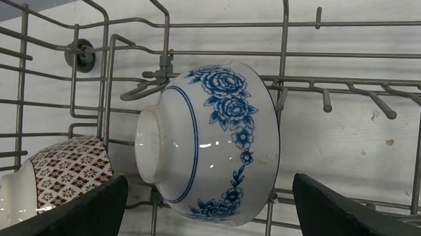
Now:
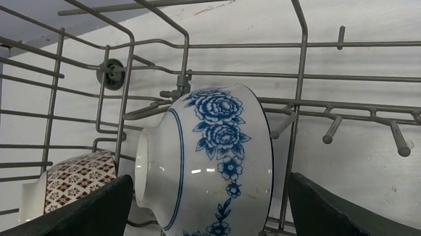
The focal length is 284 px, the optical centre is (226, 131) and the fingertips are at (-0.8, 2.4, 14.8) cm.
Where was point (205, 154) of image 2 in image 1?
[219, 126]
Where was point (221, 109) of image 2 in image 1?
[227, 84]
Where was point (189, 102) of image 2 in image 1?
[193, 79]
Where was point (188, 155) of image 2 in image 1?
[201, 128]
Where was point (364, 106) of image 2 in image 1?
[341, 80]
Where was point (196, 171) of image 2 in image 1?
[210, 143]
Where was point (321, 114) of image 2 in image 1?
[307, 89]
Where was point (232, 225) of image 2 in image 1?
[245, 190]
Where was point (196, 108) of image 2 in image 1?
[203, 84]
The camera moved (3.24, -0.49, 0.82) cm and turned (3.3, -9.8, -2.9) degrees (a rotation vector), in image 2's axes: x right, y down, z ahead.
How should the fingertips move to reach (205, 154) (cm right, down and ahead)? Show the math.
Same point in image 1: (219, 126)
Lens distortion: small
With the camera's turn undone = (219, 126) rotated by (-3.3, 9.8, 2.9) degrees = (268, 143)
Shift in x = 268 − 205 = 63 px
Pixels from centre = 268 − 226 = 42 px
Depth = (focal length × move right − pixels from centre × move ahead) ÷ shift = (284 × 3.24 − 42 × 0.82) ÷ 63 = (920.16 − 34.44) ÷ 63 = 885.72 ÷ 63 = 14.1 cm
Right of the camera = (x − centre x) × depth ÷ focal length = (205 − 226) × 14.1 ÷ 284 = -1.0 cm
Down from the camera = (y − centre y) × depth ÷ focal length = (154 − 131) × 14.1 ÷ 284 = 1.1 cm
From the fingertips = (right, down, depth) − fingertips = (-1.0, 1.1, 14.1) − (-0.8, 2.4, 14.8) = (-0.2, -1.3, -0.7) cm
Between the fingers? maybe
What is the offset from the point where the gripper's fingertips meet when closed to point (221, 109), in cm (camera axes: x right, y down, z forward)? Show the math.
Same point in image 1: (227, 84)
Lens distortion: small
With the camera's turn undone = (227, 84) rotated by (-3.3, 9.8, 2.9) degrees = (278, 101)
Shift in x = 278 − 221 = 57 px
Pixels from centre = 278 − 226 = 52 px
Depth = (focal length × move right − pixels from centre × move ahead) ÷ shift = (284 × 3.24 − 52 × 0.82) ÷ 57 = (920.16 − 42.64) ÷ 57 = 877.52 ÷ 57 = 15.4 cm
Right of the camera = (x − centre x) × depth ÷ focal length = (221 − 226) × 15.4 ÷ 284 = -0.3 cm
Down from the camera = (y − centre y) × depth ÷ focal length = (109 − 131) × 15.4 ÷ 284 = -1.2 cm
From the fingertips = (right, down, depth) − fingertips = (-0.3, -1.2, 15.4) − (-0.8, 2.4, 14.8) = (0.5, -3.6, 0.6) cm
Between the fingers? no
